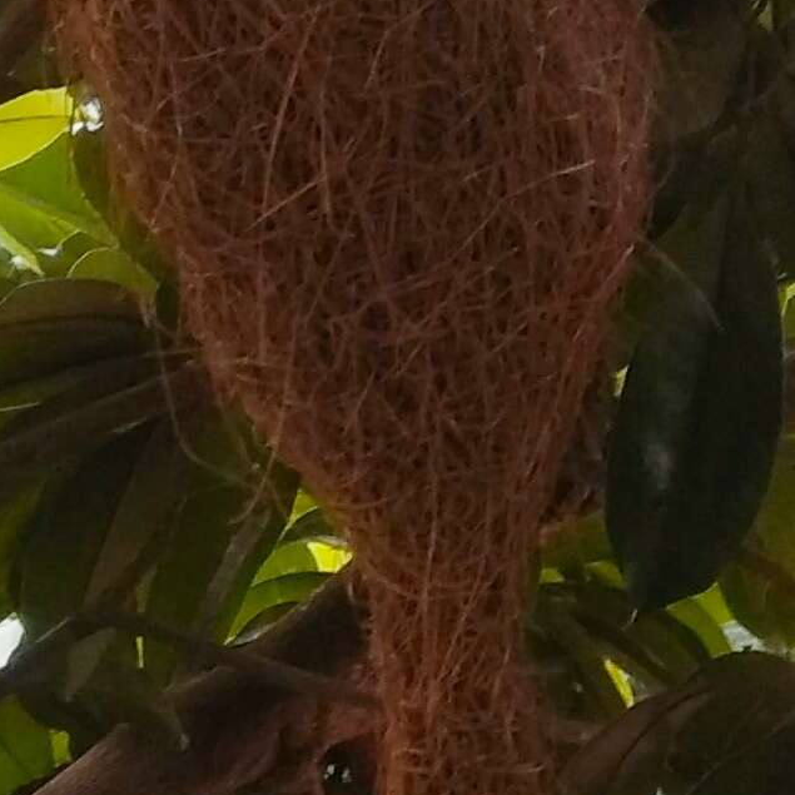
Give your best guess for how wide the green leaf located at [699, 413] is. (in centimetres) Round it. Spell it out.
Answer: Four centimetres.
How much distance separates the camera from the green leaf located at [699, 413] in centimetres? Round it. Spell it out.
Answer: Sixty-two centimetres.
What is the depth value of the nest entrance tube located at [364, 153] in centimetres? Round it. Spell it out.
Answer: Fifty-one centimetres.
